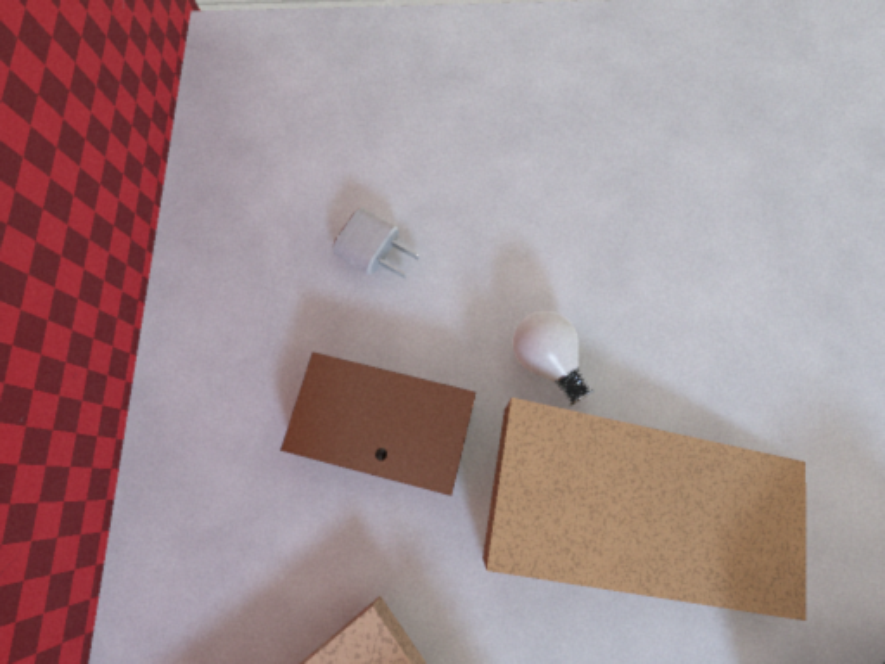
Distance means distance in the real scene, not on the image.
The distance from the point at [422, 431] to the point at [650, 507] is 0.11 m.
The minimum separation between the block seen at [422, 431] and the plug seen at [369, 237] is 0.05 m.
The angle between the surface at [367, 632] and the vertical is 90°.
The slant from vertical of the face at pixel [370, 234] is 90°.
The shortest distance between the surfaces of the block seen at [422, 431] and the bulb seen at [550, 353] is 0.03 m.
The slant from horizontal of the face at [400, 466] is 0°.
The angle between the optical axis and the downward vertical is 16°.
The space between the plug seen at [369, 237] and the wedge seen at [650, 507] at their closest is 0.09 m.
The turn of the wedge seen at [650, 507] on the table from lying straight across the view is 10°.
